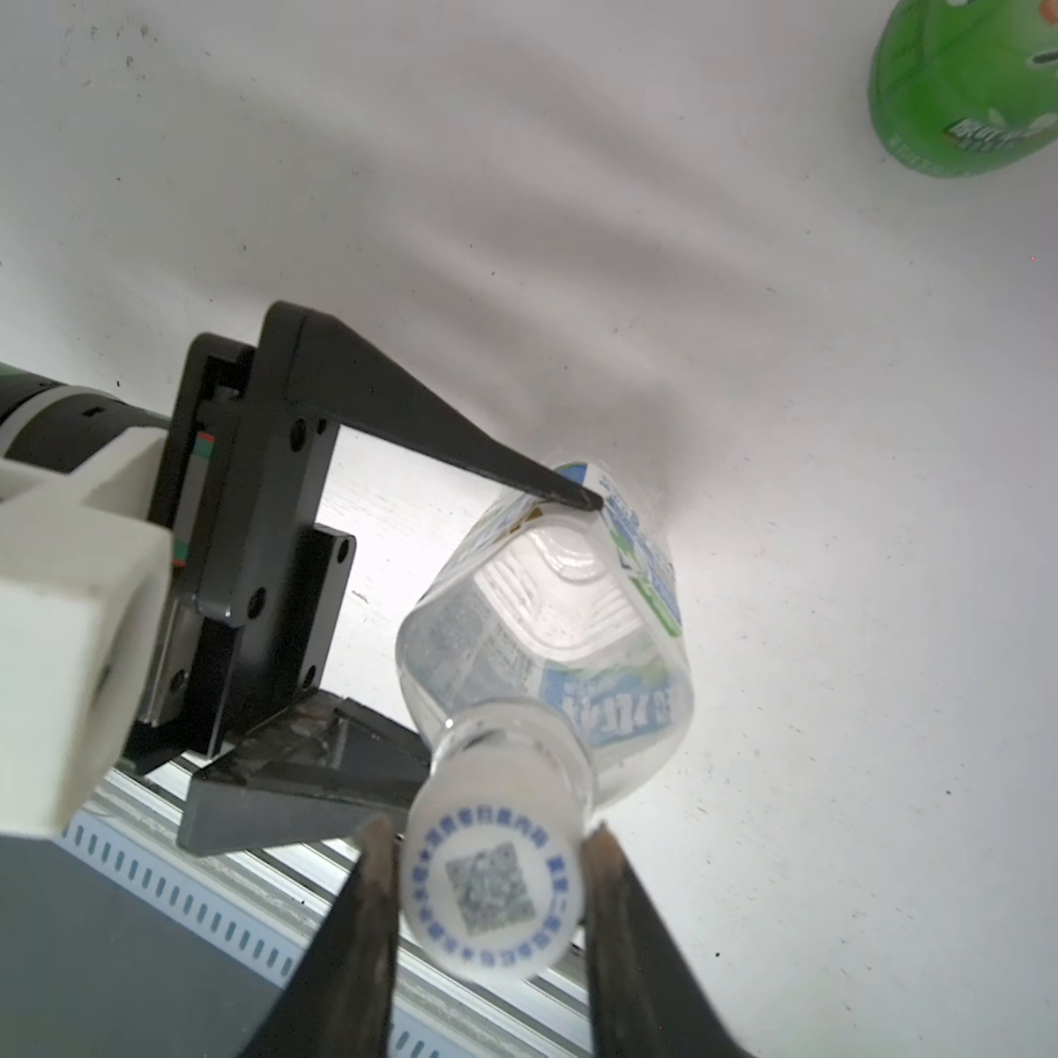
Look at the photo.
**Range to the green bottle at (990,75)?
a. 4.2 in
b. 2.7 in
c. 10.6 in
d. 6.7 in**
d

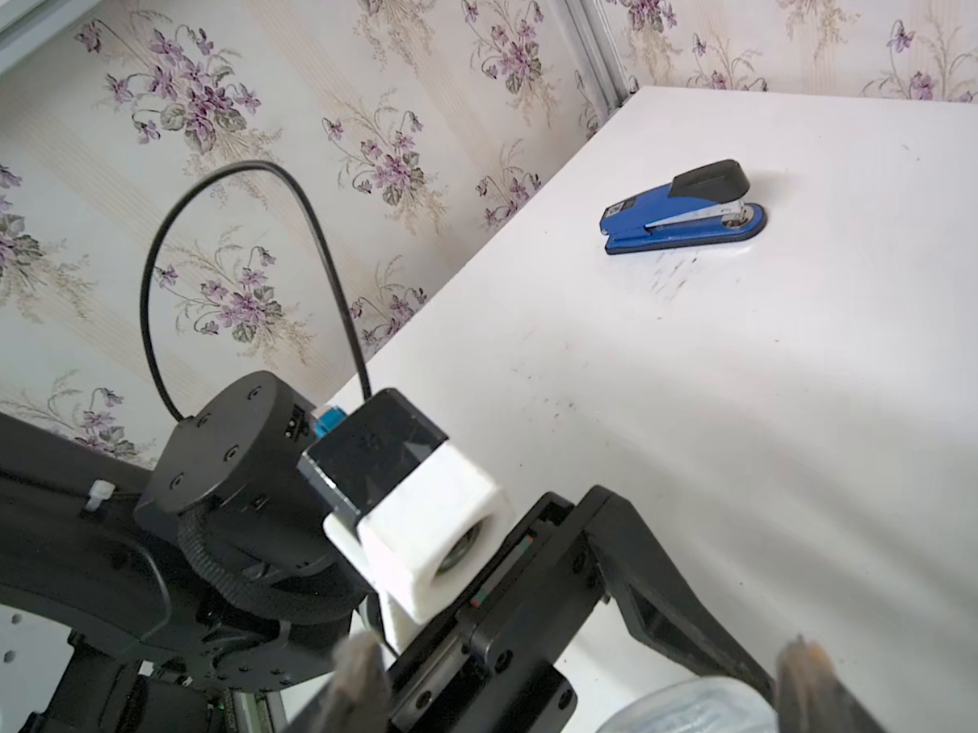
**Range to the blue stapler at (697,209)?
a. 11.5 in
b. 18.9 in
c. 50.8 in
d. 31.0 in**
b

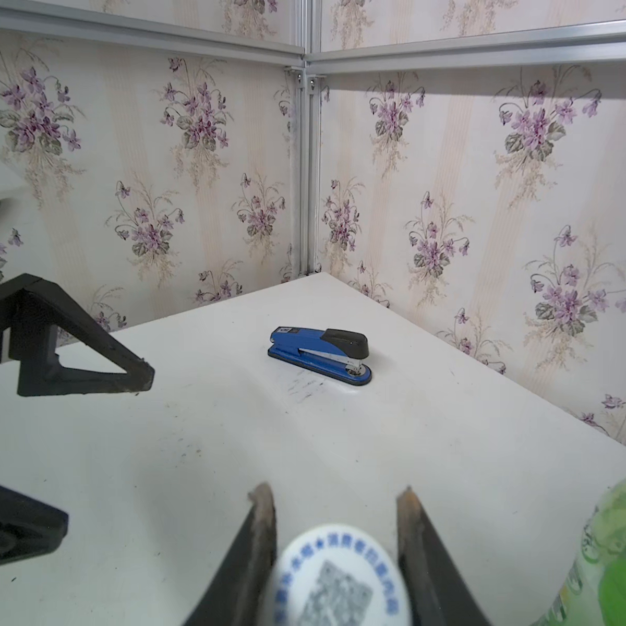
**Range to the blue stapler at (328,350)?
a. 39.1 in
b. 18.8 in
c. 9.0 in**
b

